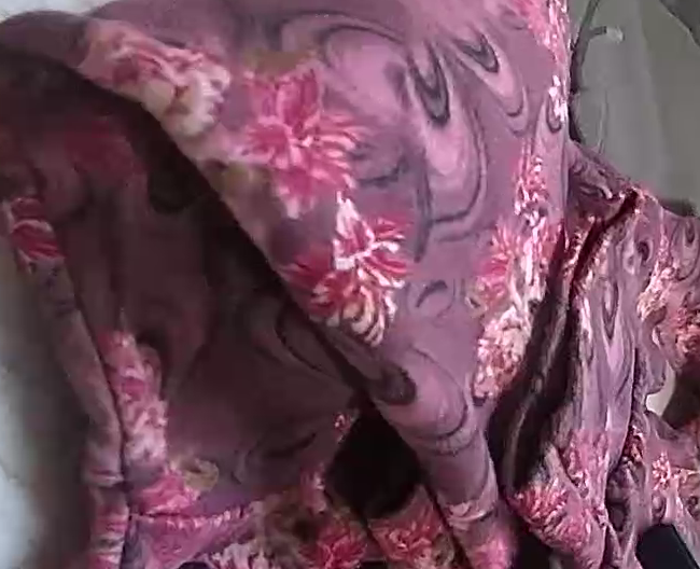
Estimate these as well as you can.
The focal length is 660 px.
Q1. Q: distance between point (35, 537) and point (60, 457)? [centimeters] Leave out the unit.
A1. 1.8

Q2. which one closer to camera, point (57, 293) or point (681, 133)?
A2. point (57, 293)

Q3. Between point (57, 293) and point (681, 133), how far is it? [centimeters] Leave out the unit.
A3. 26.7

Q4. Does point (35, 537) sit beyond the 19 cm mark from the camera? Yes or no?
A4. No.

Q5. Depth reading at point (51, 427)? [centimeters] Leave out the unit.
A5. 12.6

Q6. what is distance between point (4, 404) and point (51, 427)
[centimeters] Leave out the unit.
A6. 1.1

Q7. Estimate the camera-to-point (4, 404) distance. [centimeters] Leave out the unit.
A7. 12.0

